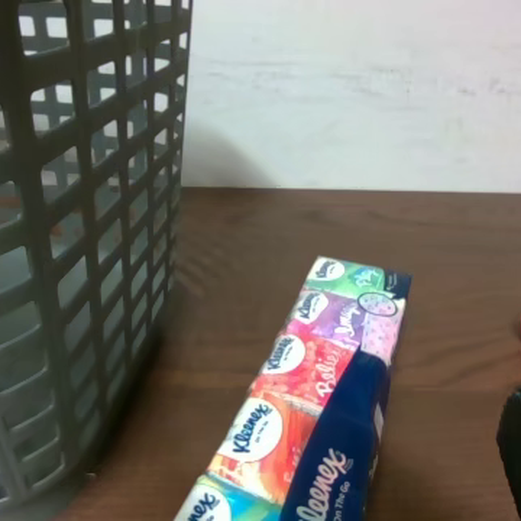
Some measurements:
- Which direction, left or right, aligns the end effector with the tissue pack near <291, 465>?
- Right.
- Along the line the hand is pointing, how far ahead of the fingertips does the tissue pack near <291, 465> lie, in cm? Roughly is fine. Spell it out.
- Eight centimetres.
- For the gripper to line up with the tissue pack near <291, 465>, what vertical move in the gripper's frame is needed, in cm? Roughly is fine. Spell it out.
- Ten centimetres down.
